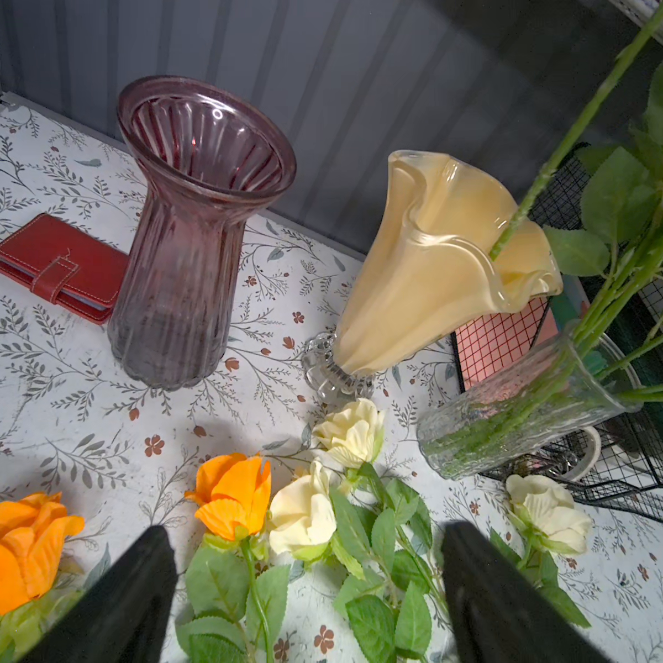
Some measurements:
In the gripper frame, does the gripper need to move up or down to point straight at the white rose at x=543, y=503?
down

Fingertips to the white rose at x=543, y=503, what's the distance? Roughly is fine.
around 41 centimeters

